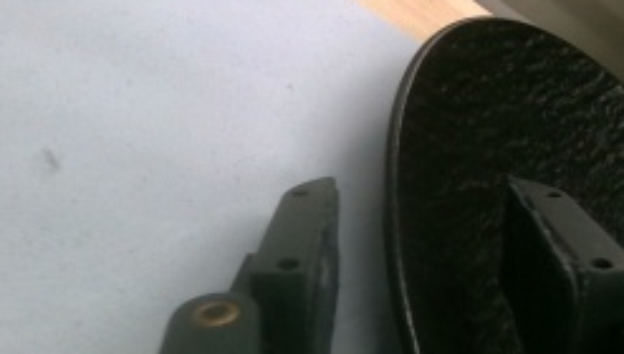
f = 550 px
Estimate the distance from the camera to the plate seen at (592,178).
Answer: Close to 175 millimeters.
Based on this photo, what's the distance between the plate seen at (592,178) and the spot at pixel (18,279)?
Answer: Somewhere around 165 millimeters.
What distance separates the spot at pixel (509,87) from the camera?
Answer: Maybe 160 millimeters.
